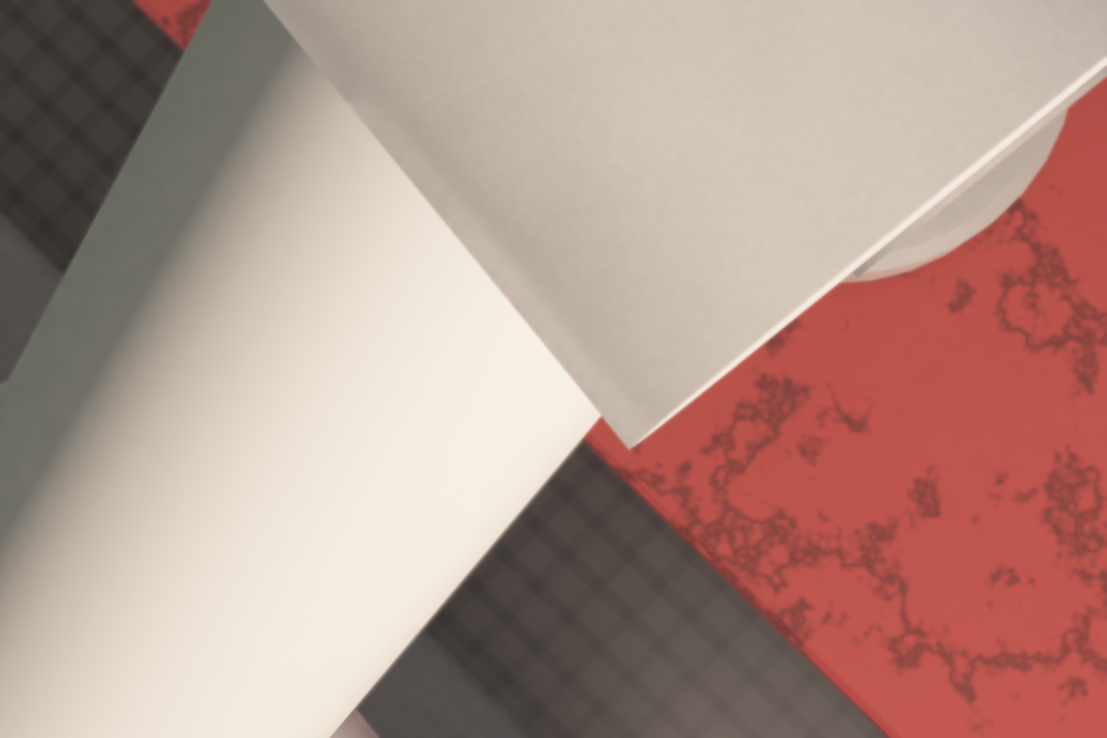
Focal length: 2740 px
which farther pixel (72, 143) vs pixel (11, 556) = pixel (72, 143)
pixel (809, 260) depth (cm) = 26.2
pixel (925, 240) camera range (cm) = 71.1
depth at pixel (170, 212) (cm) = 33.4
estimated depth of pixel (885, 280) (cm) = 74.6
